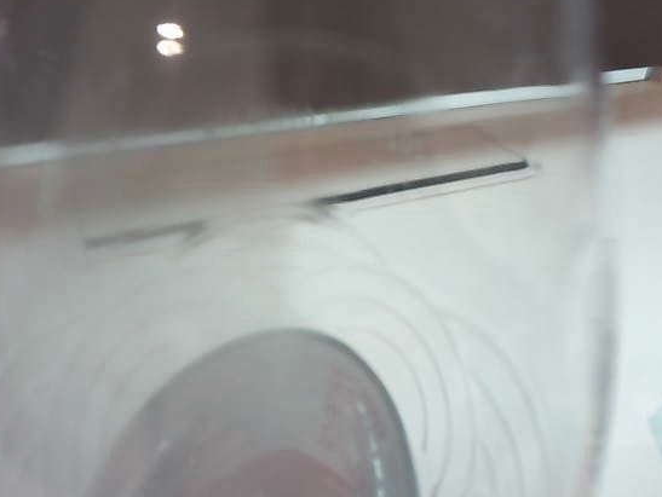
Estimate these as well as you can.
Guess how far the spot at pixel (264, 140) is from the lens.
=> Depth: 19.7in.
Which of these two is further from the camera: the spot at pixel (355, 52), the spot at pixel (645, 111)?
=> The spot at pixel (645, 111) is deeper.
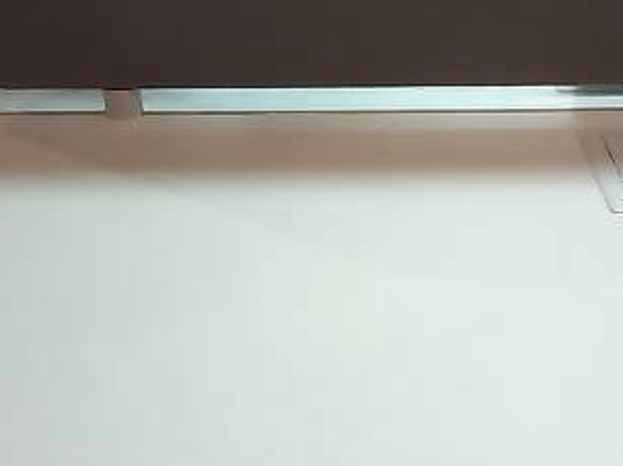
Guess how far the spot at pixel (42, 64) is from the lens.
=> Depth: 25.1in.
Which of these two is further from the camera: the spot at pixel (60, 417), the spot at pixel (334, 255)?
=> The spot at pixel (334, 255) is deeper.
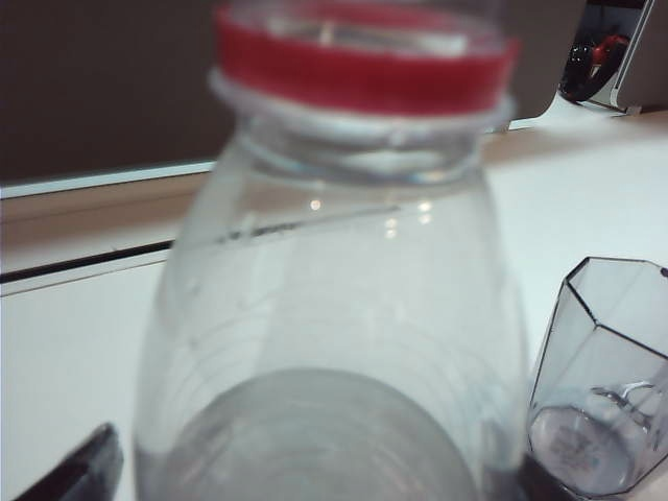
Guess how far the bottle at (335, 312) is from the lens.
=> Depth: 14.0in.
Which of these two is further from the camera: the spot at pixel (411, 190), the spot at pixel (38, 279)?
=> The spot at pixel (411, 190) is deeper.
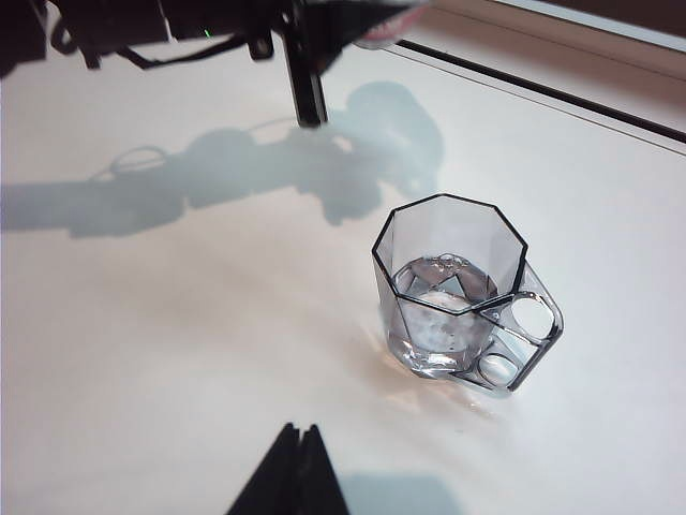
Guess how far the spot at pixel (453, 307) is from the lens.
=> Depth: 13.8in.
